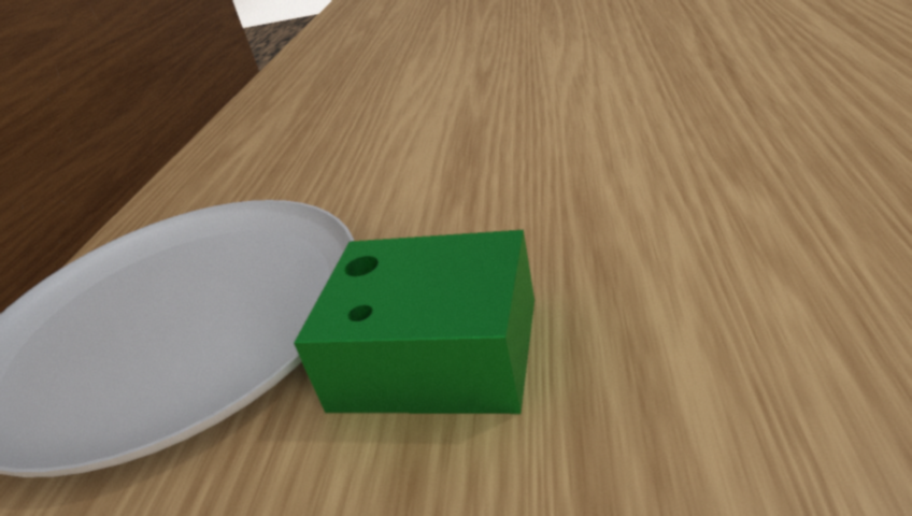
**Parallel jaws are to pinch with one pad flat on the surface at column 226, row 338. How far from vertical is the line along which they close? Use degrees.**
0

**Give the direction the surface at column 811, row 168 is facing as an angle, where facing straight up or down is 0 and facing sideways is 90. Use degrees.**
0

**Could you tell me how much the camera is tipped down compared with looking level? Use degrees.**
33

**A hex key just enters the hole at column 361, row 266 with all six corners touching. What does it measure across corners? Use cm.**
1.7

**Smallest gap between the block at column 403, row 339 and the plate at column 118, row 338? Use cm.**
0.6

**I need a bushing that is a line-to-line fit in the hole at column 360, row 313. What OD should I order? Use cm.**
1.1

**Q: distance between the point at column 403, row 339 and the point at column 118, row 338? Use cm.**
21.2

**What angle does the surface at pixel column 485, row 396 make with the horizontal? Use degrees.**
90

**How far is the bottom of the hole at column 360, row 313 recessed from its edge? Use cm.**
0.8

